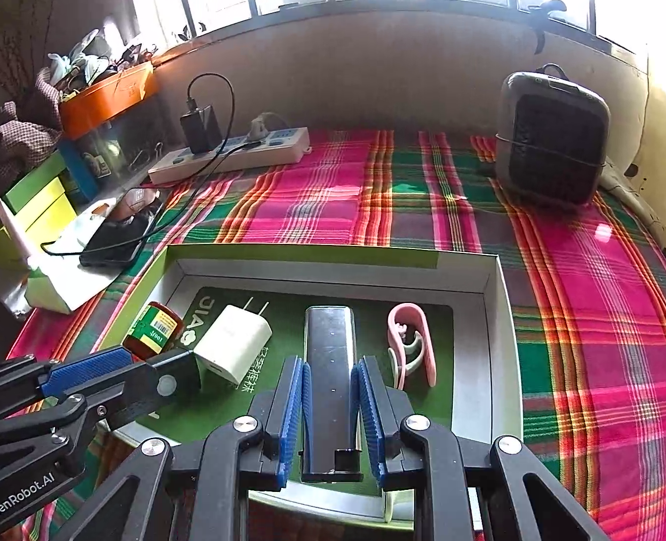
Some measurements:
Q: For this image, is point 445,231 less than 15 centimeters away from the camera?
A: no
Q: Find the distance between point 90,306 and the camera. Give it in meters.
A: about 0.235 meters
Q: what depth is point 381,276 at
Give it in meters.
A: about 0.192 meters
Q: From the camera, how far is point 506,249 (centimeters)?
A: about 21.9 centimeters
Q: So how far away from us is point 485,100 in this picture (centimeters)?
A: about 37.0 centimeters
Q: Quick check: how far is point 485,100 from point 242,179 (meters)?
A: about 0.371 meters
